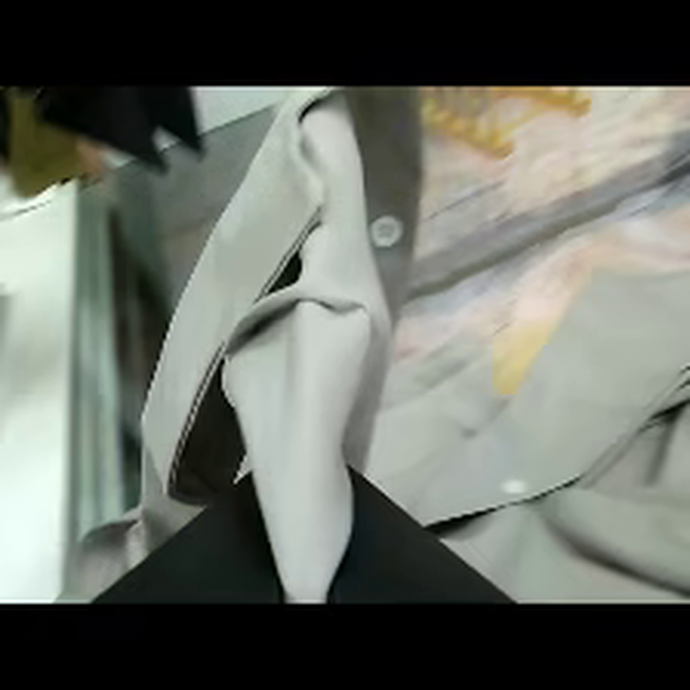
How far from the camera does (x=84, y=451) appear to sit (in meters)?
0.607

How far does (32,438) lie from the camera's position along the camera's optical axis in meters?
0.627

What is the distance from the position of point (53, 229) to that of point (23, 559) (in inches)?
22.56

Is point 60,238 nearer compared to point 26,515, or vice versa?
point 26,515

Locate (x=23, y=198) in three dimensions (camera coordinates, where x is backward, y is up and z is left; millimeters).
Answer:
(-1085, 282, 423)

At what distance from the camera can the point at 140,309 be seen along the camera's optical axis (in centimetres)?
80.2

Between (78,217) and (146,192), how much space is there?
0.117m

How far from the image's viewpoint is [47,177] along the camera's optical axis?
109.1 cm

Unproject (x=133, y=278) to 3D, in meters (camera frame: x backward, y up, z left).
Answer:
(-0.867, 0.128, 0.203)

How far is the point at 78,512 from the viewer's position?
549mm

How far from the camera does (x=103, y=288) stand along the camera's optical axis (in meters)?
0.828

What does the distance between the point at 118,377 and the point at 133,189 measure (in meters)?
0.482

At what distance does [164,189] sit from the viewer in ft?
3.400

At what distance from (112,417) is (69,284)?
10.37 inches

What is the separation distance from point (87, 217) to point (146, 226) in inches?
3.38

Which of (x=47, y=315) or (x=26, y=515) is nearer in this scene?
(x=26, y=515)

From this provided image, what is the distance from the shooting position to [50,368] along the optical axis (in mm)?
710

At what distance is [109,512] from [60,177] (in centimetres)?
73.4

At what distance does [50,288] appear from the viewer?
84.0 centimetres

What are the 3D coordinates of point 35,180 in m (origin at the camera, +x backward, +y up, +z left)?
(-1.083, 0.310, 0.403)
